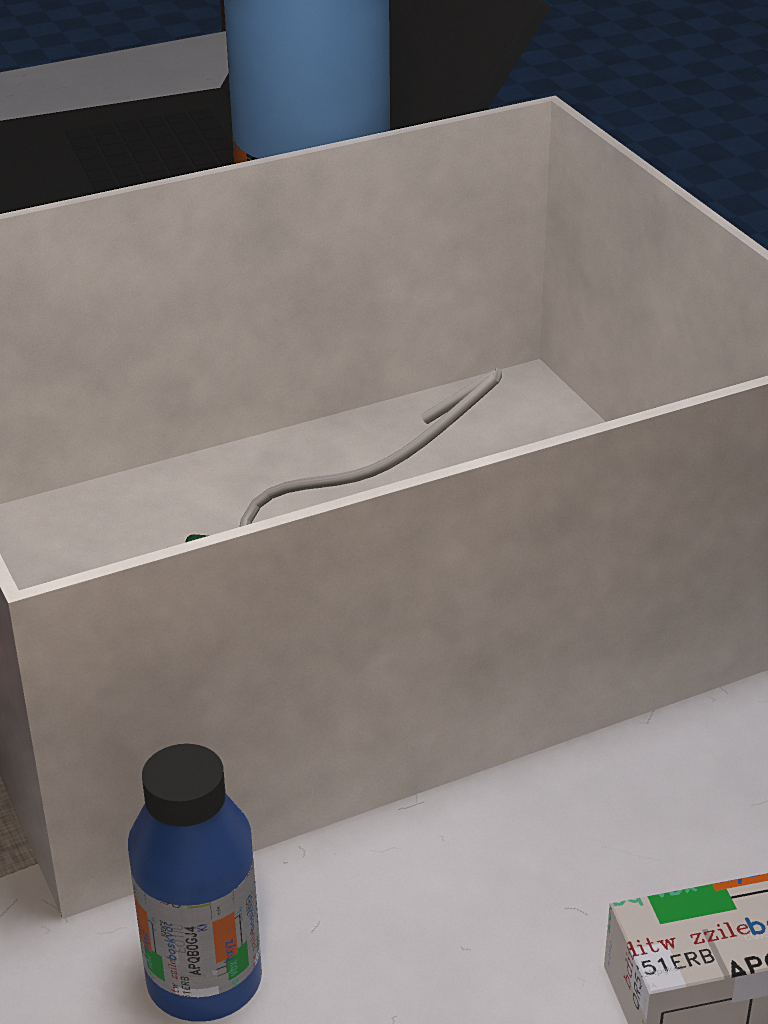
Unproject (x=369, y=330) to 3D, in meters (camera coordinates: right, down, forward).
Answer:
(-0.008, -0.103, 1.041)

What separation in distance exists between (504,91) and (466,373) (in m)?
2.240

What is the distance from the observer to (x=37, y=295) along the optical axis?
3.070 feet

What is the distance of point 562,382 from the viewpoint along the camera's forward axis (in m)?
1.088

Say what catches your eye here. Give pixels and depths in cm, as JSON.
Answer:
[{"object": "bottle", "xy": [194, 888], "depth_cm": 67.5}]

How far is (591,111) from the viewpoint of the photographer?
3.152 metres

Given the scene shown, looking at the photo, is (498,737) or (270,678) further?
(498,737)

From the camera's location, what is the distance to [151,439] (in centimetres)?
101.6

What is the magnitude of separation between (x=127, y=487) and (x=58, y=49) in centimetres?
258.2

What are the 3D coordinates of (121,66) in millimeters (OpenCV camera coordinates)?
(-214, -363, 1488)

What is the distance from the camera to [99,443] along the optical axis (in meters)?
1.002

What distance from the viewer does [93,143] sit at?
4.398 feet

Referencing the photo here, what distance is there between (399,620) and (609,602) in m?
0.106

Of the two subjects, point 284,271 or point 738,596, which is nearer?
point 738,596

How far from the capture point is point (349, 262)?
101.0cm

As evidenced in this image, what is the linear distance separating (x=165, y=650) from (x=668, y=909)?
0.723 feet

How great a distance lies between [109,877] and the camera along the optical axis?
76.1 centimetres

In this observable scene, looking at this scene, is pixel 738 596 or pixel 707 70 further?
pixel 707 70
